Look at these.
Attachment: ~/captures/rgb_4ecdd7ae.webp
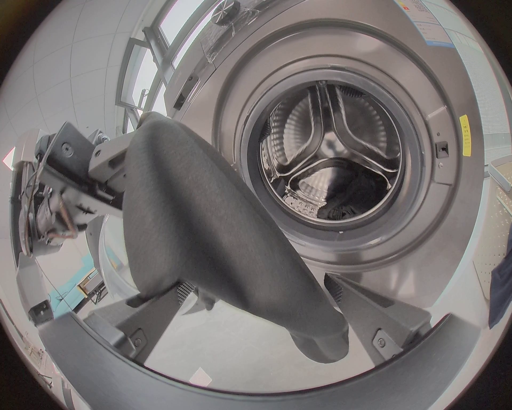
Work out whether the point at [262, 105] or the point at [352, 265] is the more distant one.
the point at [352, 265]
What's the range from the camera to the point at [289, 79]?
approx. 14.8 cm
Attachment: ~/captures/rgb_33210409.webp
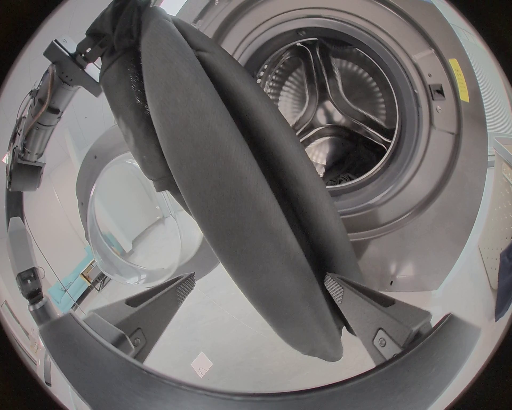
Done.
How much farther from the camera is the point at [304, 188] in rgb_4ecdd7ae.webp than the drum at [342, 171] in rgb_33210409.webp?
15.8 cm
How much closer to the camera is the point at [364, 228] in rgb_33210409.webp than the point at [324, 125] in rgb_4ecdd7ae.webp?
15.3 cm
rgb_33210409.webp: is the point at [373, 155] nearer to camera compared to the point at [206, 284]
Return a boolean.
true
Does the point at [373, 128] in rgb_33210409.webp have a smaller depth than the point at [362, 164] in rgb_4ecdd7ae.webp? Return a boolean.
true
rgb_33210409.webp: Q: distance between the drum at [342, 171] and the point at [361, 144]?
approx. 10.9 cm
